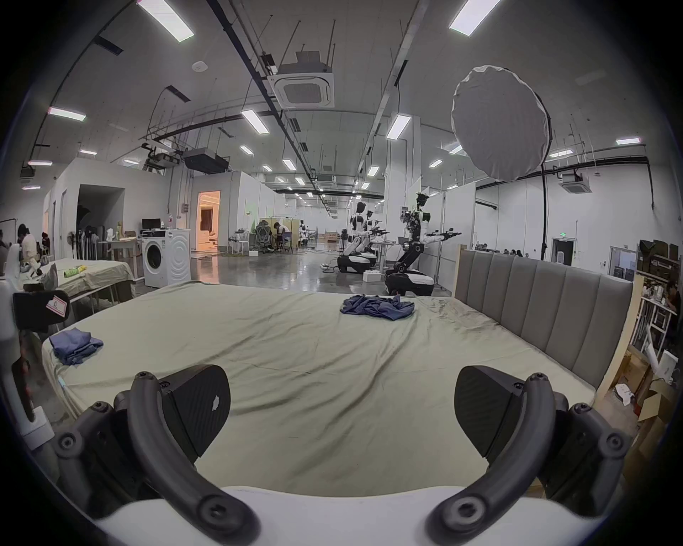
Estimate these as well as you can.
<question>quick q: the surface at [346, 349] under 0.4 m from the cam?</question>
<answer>nope</answer>
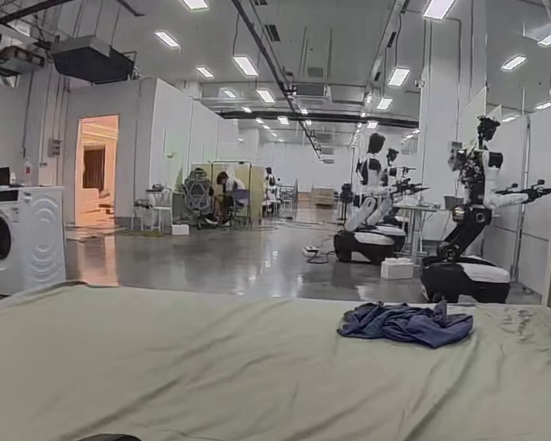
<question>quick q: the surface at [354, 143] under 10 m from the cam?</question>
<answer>yep</answer>
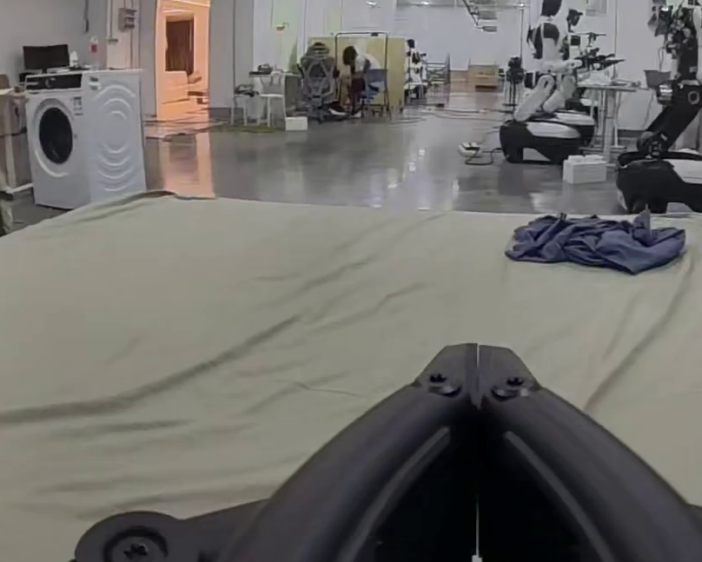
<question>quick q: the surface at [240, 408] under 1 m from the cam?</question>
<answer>yep</answer>
